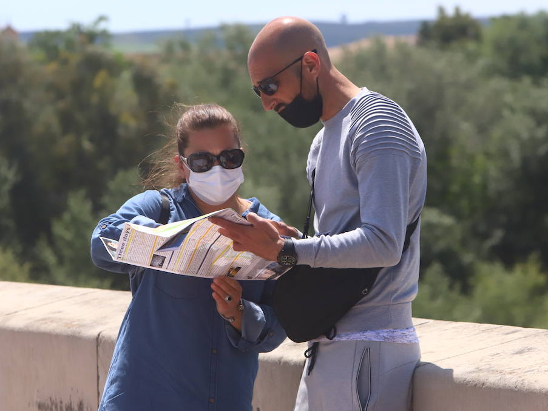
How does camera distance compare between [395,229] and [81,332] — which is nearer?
[395,229]

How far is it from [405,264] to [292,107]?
0.50 meters

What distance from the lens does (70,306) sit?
7707 millimetres

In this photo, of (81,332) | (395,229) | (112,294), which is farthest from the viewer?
(112,294)

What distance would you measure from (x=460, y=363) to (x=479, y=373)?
251mm

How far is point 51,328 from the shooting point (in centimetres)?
711

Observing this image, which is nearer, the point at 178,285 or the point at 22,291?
the point at 178,285

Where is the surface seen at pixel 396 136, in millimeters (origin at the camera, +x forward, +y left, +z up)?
(4745, -285, 161)

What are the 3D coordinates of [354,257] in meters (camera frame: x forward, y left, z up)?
(4.64, -0.18, -0.12)

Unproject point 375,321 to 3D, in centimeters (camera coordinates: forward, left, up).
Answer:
(506, -25, -29)

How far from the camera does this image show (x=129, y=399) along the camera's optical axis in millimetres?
5220

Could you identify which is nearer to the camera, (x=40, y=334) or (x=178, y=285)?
(x=178, y=285)

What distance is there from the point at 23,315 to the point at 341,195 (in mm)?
2806

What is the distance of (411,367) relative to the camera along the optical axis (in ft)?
17.1

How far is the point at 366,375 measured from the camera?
504cm

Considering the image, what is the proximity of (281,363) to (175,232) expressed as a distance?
1442mm

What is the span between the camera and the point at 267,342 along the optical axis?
5.34 metres

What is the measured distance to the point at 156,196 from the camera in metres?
5.53

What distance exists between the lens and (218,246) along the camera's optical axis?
491cm

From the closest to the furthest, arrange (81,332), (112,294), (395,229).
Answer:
(395,229), (81,332), (112,294)

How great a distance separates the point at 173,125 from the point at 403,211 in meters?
1.23

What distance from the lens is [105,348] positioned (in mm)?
6782

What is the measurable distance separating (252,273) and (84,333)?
187 centimetres
